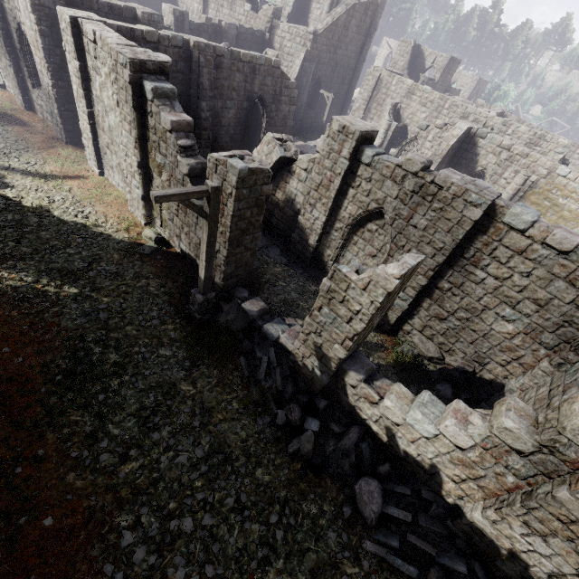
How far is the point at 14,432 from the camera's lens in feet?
20.2

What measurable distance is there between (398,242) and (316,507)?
847 cm

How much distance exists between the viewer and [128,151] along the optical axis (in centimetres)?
1083

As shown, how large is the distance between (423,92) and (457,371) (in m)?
23.5

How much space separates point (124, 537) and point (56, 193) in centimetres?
1323

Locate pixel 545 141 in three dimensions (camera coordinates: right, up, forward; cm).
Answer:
(1770, 1021, 1998)

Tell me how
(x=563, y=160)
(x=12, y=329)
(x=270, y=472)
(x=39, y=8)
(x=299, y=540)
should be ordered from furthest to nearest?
(x=563, y=160) → (x=39, y=8) → (x=12, y=329) → (x=270, y=472) → (x=299, y=540)

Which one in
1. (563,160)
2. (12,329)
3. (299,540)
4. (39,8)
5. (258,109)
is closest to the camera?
(299,540)

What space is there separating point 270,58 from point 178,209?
42.0 feet

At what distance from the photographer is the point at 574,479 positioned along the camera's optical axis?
4.67 metres

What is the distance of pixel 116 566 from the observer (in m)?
5.20

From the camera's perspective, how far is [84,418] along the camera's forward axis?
6723 mm

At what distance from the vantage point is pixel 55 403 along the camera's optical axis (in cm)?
677

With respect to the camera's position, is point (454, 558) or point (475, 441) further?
point (454, 558)

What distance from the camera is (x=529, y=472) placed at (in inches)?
206

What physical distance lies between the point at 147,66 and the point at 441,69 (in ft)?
127

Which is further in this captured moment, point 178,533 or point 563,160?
point 563,160

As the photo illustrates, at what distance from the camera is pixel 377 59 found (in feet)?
179

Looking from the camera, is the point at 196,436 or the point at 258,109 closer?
the point at 196,436

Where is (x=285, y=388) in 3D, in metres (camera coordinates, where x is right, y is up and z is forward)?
(-0.12, -2.88, 8.43)

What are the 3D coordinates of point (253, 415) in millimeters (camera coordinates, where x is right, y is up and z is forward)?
(-953, -3367, 7723)

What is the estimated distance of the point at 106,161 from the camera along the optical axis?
13.7 metres

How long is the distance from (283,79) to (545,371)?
20364 millimetres
